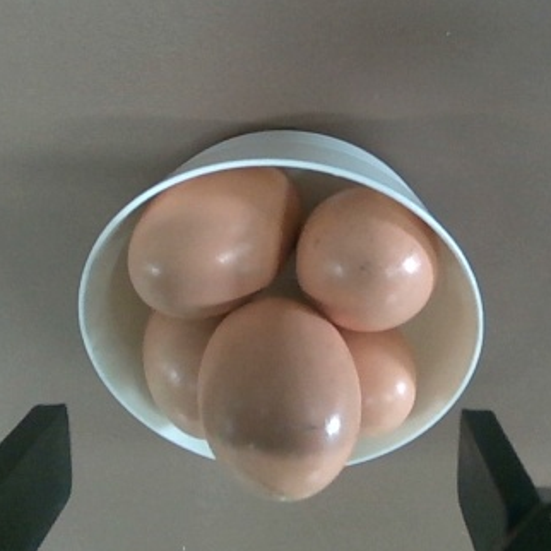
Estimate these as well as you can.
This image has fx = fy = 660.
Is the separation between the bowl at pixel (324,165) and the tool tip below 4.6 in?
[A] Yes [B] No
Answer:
[A] Yes
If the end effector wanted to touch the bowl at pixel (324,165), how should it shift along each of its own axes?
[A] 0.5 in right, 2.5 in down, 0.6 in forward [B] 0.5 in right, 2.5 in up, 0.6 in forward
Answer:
[B] 0.5 in right, 2.5 in up, 0.6 in forward
